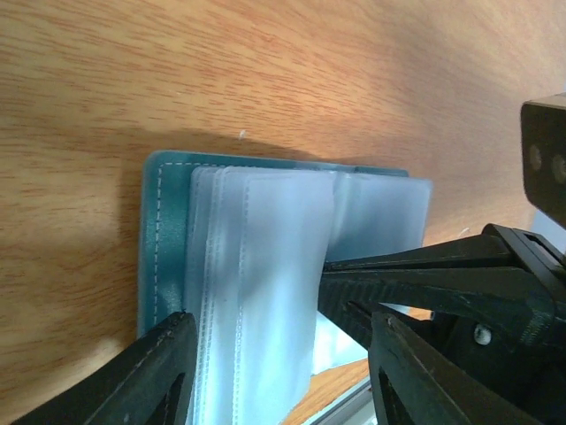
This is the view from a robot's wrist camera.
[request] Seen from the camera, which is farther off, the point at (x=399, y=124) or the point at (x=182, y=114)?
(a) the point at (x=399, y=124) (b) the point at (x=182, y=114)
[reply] (a) the point at (x=399, y=124)
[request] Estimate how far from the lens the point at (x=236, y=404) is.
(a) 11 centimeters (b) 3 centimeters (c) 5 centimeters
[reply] (a) 11 centimeters
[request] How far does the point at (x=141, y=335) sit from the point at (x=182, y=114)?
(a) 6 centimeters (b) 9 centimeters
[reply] (a) 6 centimeters
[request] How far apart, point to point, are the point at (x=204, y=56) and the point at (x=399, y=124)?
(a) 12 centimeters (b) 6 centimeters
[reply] (a) 12 centimeters
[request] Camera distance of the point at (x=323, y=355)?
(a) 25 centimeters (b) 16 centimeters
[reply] (b) 16 centimeters
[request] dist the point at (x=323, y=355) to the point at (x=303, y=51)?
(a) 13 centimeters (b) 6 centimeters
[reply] (a) 13 centimeters
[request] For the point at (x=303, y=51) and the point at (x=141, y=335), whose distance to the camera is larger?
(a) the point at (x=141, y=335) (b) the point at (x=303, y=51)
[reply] (b) the point at (x=303, y=51)
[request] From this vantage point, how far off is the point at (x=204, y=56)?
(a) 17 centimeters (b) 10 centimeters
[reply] (b) 10 centimeters
